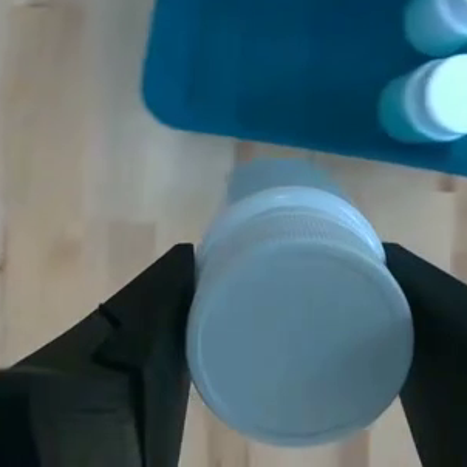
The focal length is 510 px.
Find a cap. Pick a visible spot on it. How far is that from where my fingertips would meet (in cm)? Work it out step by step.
Where the fingertips would meet: at (297, 272), depth: about 10.9 cm
Cap: at (296, 328), depth: about 8.0 cm
Ahead = object depth - fingertip depth = 8.0 - 10.9 = -2.9 cm
Right of the fingertips: about -0.3 cm
Down from the fingertips: about 0.4 cm
Total distance = sqrt(ahead^2 + right^2 + down^2) = sqrt((-2.9)^2 + (-0.3)^2 + 0.4^2) = 2.9 cm
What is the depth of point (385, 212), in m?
0.295
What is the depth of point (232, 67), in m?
0.289
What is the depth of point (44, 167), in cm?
28.9
